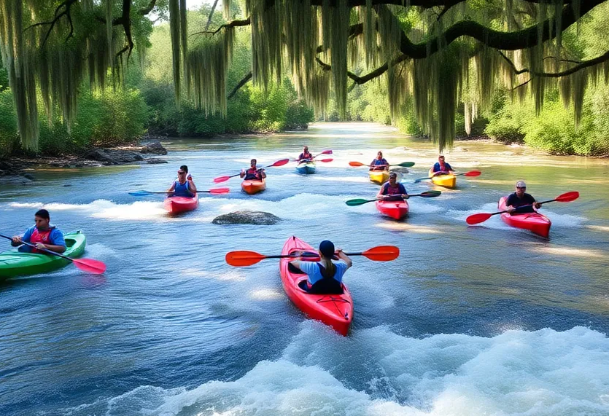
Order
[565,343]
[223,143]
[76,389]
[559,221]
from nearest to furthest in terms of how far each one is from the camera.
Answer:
[76,389] < [565,343] < [559,221] < [223,143]

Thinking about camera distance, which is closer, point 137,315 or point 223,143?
point 137,315

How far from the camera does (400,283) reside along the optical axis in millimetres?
10261

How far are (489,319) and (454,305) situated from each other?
729mm

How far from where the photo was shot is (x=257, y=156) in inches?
1376

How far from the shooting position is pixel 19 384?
6.25 m

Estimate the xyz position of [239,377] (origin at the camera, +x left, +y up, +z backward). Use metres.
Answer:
(0.73, -1.89, -6.57)

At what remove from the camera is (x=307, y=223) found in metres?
15.4

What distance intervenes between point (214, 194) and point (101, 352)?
1333 cm

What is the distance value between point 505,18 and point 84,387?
12981 millimetres

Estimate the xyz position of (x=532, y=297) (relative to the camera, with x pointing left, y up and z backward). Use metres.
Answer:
(-3.53, -1.39, -9.29)

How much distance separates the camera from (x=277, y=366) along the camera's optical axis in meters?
6.83

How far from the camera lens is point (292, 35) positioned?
857 cm

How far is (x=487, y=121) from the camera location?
44.1 m

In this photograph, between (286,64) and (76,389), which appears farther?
(286,64)

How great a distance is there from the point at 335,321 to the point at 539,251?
632 centimetres

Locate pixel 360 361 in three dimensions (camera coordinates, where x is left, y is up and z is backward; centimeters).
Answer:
(-66, -183, -703)

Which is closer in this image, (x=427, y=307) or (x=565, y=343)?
(x=565, y=343)

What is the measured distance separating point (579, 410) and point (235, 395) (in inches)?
134

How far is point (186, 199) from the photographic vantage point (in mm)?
16966

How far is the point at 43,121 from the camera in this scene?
86.5 feet

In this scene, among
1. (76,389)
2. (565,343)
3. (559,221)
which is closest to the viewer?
(76,389)

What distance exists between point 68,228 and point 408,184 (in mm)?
12602
